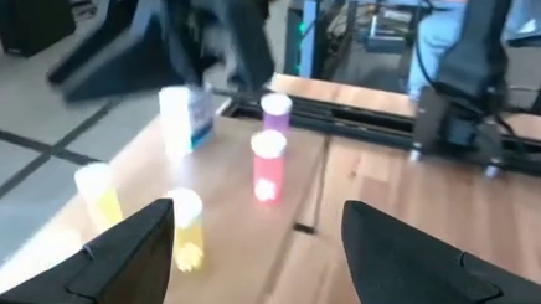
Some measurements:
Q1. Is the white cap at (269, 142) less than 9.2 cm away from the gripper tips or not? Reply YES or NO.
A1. NO

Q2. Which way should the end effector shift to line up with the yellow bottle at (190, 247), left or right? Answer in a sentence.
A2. The yellow bottle at (190, 247) is positioned to the gripper's left.

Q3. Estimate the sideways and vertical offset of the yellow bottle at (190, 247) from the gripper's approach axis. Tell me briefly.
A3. Go 1.5 in left and 4.3 in down.

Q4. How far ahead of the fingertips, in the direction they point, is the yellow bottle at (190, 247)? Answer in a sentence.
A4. The approach depth from the fingertips to the yellow bottle at (190, 247) is about 5.9 in.

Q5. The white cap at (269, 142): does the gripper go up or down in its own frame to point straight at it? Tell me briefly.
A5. You'd move down.

